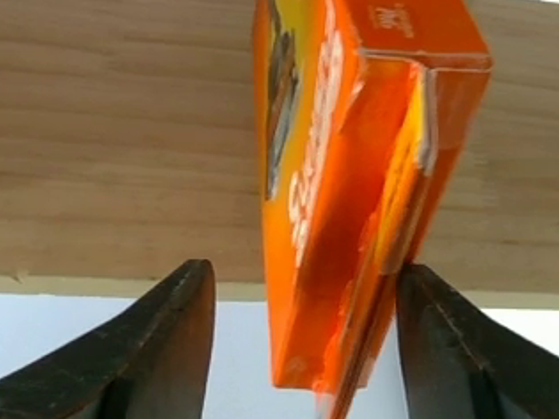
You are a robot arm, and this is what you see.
the surface at (448,238) rearward offset from the surface at (355,270)	14 centimeters
farther from viewpoint the surface at (9,206) vs the surface at (370,416)	The surface at (370,416)
farther one between the surface at (43,304) and the surface at (77,281)	The surface at (43,304)
the surface at (375,13) distance to camera	12 centimeters
measured distance the surface at (355,270) to the surface at (375,13)	5 centimeters
